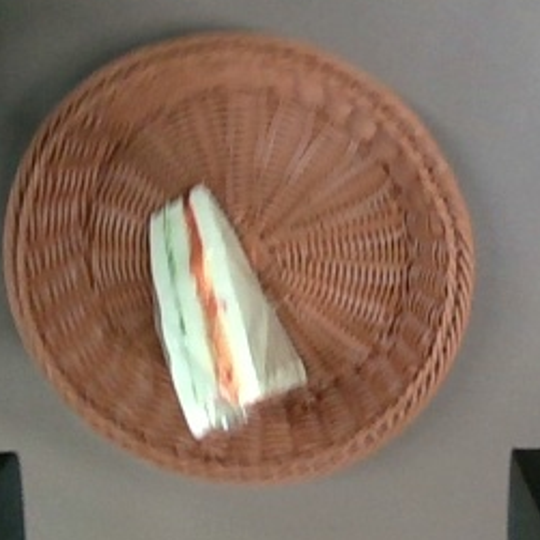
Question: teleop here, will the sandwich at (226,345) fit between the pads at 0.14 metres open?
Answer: yes

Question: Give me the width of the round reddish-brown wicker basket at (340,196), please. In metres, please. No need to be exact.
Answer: about 0.29 metres

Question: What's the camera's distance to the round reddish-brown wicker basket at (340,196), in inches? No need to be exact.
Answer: about 21 inches

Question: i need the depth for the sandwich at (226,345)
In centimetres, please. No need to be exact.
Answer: about 47 centimetres

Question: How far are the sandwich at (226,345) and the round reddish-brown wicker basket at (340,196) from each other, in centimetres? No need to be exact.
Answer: about 13 centimetres

